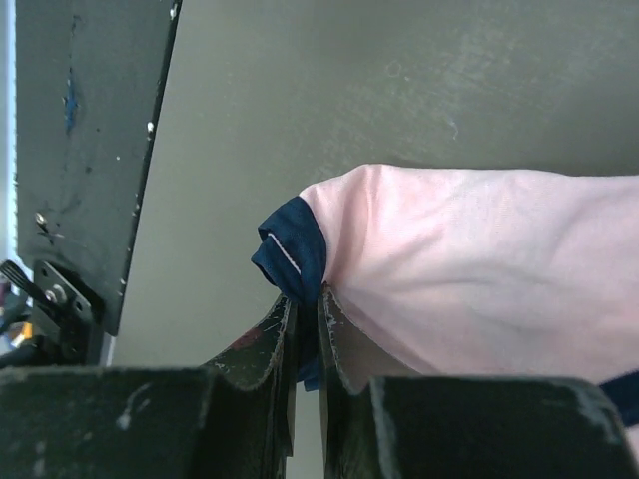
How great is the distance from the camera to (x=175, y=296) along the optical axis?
0.220 meters

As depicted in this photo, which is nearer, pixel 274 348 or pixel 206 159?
pixel 274 348

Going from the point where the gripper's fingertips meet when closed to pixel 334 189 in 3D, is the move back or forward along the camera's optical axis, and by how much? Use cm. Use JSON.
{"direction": "back", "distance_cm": 1.8}

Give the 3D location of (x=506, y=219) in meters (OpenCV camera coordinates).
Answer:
(0.055, -0.007, 0.115)

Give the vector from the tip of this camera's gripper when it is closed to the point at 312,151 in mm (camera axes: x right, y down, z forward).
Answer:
(1, -56, 3)

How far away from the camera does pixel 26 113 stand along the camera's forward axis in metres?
0.240

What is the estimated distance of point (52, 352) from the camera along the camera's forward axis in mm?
288

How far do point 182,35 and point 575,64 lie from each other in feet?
0.498

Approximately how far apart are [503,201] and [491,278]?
0.079ft

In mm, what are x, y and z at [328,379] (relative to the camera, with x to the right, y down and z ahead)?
(2, 24, 68)

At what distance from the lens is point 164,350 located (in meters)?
0.239

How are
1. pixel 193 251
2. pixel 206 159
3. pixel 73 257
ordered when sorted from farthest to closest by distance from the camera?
1. pixel 73 257
2. pixel 193 251
3. pixel 206 159

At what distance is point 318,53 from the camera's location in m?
0.141

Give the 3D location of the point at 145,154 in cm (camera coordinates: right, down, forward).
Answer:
(-9.0, -4.6, 20.1)

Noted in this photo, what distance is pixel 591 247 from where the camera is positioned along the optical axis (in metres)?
0.107

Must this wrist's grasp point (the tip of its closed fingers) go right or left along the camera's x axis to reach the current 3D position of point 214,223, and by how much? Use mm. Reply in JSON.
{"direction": "left", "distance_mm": 47}

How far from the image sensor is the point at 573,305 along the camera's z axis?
0.367ft

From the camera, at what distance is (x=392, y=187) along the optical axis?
12.9 centimetres

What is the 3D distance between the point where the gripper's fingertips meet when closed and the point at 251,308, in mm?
53

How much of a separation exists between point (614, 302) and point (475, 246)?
39 millimetres

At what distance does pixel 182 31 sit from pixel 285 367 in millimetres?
159

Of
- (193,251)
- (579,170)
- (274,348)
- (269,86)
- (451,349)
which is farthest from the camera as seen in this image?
(193,251)

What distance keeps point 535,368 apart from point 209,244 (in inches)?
5.82

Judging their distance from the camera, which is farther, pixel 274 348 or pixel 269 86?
pixel 269 86

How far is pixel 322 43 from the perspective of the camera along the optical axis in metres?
0.139

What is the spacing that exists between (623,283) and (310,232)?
3.55 inches

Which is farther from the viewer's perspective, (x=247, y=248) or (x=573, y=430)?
(x=247, y=248)
